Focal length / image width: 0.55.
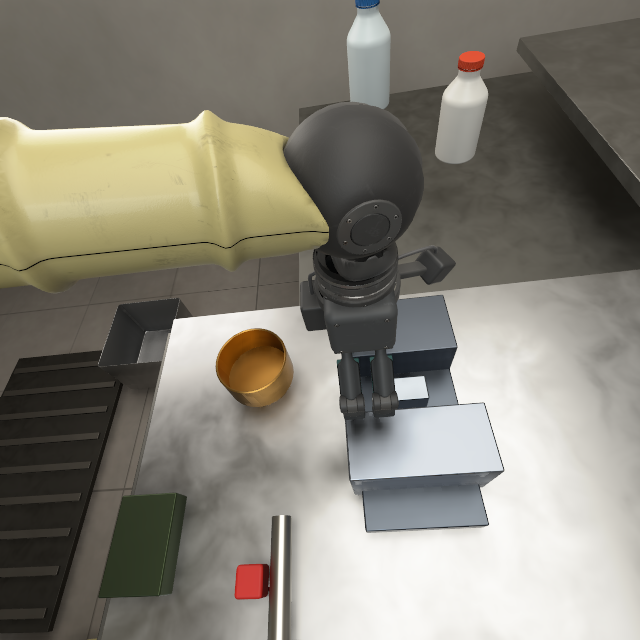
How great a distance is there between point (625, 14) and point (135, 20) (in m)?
1.529

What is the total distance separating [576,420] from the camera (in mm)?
451

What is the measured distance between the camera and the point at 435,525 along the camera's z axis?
1.276 feet

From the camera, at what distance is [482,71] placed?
1275 millimetres

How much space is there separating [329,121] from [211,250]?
3.52 inches

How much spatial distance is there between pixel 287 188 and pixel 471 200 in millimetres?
769

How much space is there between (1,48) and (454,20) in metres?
1.445

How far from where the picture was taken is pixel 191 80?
1.268 metres

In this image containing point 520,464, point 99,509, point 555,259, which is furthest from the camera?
point 99,509

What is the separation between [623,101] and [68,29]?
4.987 feet

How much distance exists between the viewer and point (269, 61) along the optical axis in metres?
1.228

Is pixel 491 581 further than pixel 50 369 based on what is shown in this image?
No

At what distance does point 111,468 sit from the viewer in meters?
1.403

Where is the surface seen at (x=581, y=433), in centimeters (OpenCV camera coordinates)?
(31.5, 13.7, 44.2)

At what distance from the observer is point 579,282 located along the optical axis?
55.8 centimetres

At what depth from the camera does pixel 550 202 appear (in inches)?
31.23

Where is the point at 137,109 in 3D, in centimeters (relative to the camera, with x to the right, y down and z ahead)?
(-66.8, -77.1, 134.2)

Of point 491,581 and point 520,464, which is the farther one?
point 520,464

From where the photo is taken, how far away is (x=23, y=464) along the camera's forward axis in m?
1.431

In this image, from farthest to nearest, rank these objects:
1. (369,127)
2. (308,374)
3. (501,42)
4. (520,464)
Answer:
(501,42) > (308,374) > (520,464) > (369,127)

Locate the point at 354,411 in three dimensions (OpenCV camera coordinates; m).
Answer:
(0.031, 0.082, 0.330)

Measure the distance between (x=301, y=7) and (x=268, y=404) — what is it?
1.223m

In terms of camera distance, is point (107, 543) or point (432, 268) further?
point (107, 543)
